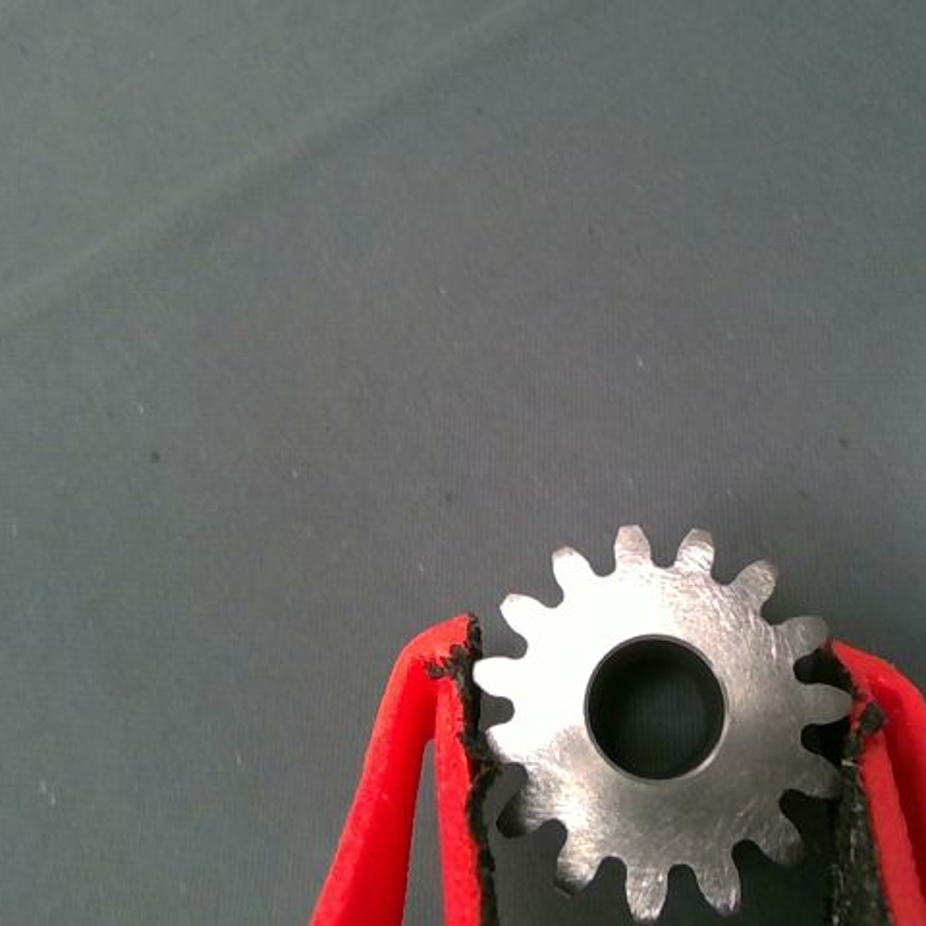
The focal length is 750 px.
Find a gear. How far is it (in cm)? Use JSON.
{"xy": [687, 818], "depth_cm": 7.5}
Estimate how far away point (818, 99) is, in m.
0.133
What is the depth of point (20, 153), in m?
0.152
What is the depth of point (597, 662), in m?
0.081
